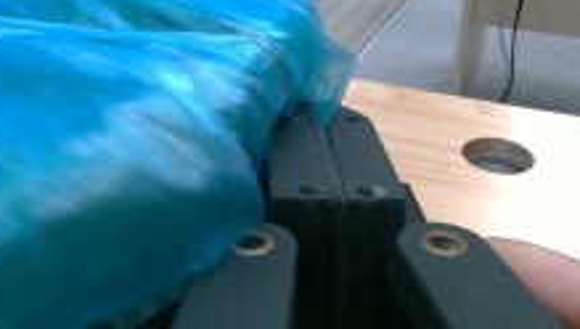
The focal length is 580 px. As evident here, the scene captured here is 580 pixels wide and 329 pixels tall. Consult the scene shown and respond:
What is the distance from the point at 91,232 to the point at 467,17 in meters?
1.688

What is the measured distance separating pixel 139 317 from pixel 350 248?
31mm

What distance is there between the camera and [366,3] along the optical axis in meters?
2.787

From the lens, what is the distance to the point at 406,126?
1.512 feet

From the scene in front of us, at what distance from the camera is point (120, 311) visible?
65 mm

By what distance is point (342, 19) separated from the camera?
2.591m

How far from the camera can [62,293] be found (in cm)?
6.0

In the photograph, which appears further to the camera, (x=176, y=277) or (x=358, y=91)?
(x=358, y=91)

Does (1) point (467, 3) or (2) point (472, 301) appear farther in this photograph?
(1) point (467, 3)

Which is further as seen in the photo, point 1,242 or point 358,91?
point 358,91

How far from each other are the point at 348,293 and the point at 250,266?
2.1 centimetres

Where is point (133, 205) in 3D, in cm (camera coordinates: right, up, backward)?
(-1.8, -0.5, -6.4)

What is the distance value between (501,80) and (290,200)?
2.120 meters

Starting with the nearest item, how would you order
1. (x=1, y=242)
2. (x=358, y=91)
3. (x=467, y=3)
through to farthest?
1. (x=1, y=242)
2. (x=358, y=91)
3. (x=467, y=3)

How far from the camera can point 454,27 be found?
2.506m

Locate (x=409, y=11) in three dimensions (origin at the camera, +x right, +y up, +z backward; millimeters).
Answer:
(559, 720, -2686)

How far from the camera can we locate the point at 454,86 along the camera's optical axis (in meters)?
1.738

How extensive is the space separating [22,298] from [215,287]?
0.020m

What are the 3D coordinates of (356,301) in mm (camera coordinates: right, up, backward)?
(9, -19, -85)

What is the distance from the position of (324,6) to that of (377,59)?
0.668 metres

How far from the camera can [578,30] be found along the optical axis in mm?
1493

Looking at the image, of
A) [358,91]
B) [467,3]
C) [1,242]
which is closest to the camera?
[1,242]

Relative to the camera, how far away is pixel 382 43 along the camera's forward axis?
234.7 cm
